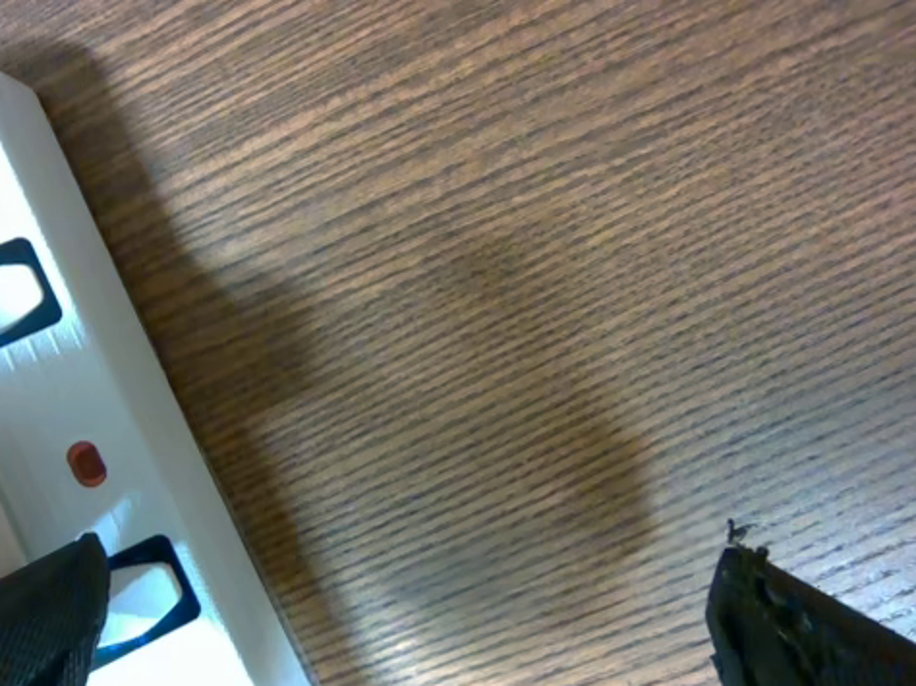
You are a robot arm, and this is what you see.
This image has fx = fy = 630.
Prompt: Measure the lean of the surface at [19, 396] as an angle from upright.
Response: approx. 72 deg

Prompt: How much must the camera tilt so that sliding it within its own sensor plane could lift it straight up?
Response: approx. 85 deg

